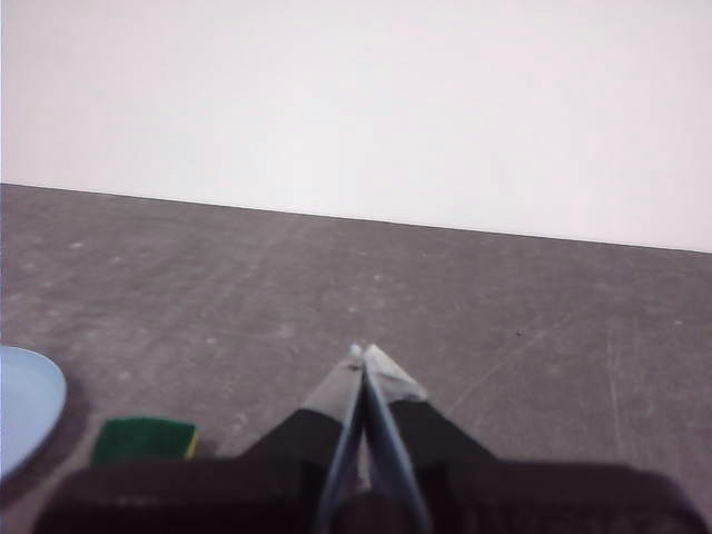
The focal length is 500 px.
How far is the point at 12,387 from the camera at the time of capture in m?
0.435

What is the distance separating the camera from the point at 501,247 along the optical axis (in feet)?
2.466

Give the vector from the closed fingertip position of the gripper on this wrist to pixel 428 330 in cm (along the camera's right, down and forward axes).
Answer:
(7.0, 4.6, 41.5)

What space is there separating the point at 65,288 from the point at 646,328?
676 millimetres

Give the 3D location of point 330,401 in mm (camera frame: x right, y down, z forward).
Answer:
(-7, 27, 99)

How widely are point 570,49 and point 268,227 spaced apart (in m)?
0.499

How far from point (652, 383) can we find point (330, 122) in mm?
553

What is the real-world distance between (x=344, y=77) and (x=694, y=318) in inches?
22.06

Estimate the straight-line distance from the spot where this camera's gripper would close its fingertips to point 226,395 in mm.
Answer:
351

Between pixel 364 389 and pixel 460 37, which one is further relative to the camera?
pixel 460 37

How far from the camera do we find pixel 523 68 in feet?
2.290

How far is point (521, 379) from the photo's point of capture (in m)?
0.482

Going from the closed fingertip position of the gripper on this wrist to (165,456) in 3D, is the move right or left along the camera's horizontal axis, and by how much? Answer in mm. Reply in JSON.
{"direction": "left", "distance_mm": 138}

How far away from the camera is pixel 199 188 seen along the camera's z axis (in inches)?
34.02

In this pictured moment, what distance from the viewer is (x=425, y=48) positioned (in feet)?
2.327

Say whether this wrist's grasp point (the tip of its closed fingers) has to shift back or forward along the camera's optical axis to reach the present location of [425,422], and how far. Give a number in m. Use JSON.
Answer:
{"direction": "back", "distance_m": 0.042}

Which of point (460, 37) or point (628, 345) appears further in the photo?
point (460, 37)

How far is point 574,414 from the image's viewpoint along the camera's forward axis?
0.441m

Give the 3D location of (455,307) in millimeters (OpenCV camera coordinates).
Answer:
(108, 50, 594)

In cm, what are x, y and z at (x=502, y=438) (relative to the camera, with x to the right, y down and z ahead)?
(11.3, 14.2, 41.3)

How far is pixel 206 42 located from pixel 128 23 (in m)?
0.126

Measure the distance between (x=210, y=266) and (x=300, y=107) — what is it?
0.949 ft

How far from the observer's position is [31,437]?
38.8 centimetres

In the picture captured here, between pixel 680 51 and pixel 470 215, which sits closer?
pixel 680 51

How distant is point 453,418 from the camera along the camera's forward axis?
0.433 metres

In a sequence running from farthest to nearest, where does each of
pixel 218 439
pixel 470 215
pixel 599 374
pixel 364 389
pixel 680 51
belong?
1. pixel 470 215
2. pixel 680 51
3. pixel 599 374
4. pixel 218 439
5. pixel 364 389

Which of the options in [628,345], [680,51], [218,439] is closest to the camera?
[218,439]
